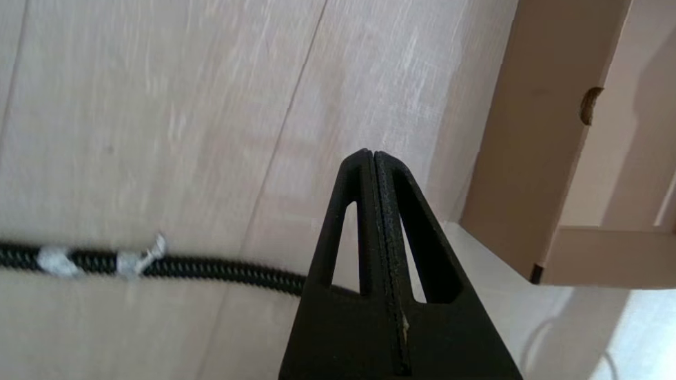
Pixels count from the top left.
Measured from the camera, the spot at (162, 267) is 39 centimetres away.
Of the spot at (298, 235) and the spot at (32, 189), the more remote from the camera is the spot at (298, 235).
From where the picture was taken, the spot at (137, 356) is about 43 centimetres away.
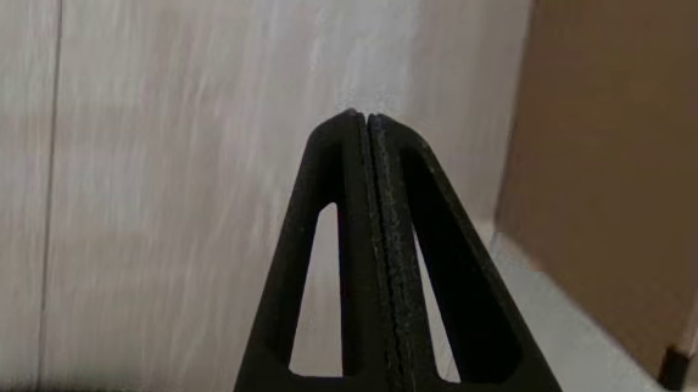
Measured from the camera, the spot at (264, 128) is 31 centimetres away.
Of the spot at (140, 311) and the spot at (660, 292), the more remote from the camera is the spot at (140, 311).
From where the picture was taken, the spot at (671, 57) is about 26 centimetres away.
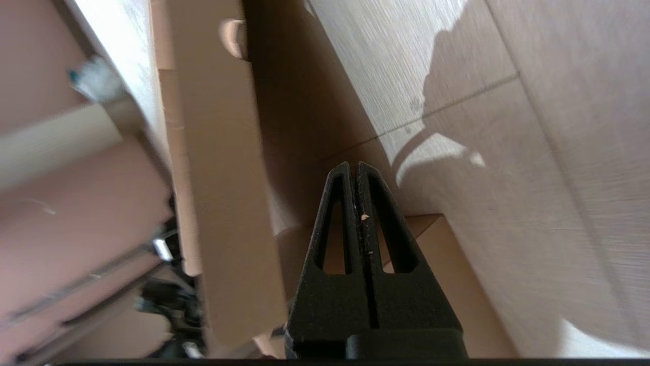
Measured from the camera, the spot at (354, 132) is 25 centimetres away.
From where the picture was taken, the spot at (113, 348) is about 135 centimetres away.
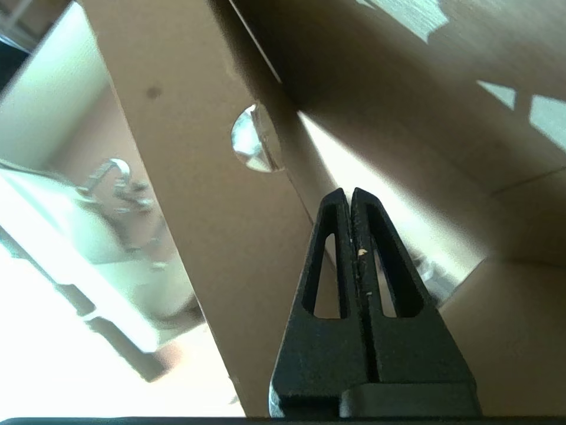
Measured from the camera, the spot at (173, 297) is 152 centimetres away.
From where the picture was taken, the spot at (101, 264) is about 146 centimetres away.
